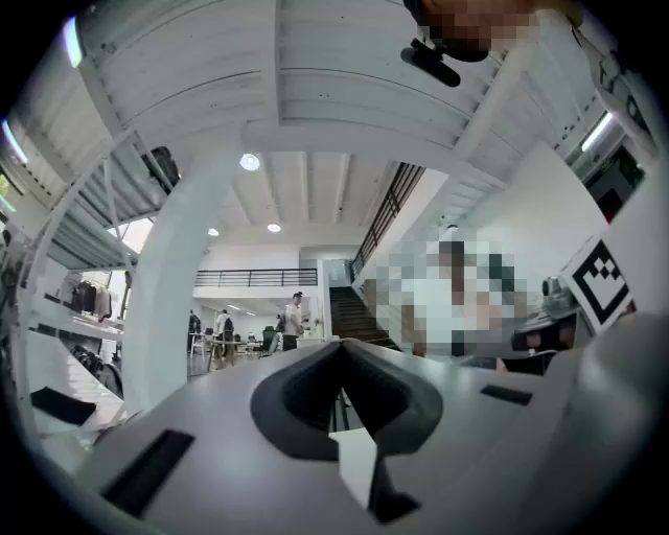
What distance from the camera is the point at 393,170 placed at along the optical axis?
191.72 inches

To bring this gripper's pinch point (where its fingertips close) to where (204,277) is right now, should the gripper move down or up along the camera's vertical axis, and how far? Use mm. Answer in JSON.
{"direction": "down", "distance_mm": 381}

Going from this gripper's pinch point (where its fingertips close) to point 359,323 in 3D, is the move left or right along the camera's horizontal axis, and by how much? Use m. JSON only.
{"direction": "right", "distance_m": 0.536}

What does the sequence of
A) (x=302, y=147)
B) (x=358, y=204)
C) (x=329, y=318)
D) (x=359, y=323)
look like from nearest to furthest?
(x=302, y=147), (x=329, y=318), (x=359, y=323), (x=358, y=204)

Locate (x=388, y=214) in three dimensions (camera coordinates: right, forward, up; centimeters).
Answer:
(116.9, 350.1, 122.3)

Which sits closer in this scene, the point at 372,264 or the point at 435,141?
the point at 435,141

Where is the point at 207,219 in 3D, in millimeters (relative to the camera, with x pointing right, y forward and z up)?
(-787, 773, 284)

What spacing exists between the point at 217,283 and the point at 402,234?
669.5 centimetres

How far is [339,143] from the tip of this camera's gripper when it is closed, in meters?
1.652

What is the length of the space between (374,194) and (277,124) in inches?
230.86

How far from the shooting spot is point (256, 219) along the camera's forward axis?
6814 millimetres

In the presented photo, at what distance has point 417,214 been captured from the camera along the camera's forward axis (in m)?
2.288

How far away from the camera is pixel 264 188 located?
5.363m

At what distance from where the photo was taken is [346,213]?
7.134 m

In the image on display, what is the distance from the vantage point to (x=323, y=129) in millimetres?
1132

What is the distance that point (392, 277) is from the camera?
4.530 meters

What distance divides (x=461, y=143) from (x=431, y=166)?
512mm

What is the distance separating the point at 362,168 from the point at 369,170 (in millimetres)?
294

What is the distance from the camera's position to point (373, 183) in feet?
18.583

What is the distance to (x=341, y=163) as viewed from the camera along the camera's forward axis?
196.36 inches

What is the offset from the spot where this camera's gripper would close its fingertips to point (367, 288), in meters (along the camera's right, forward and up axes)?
(0.902, 4.738, -0.635)

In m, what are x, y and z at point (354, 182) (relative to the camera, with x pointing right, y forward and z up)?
(0.639, 5.630, 3.258)

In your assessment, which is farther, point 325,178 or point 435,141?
point 325,178

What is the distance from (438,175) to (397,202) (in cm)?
134.5

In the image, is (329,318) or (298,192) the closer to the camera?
(329,318)

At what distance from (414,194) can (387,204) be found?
49.11 inches

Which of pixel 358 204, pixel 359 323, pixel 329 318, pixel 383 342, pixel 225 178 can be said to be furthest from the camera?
pixel 358 204
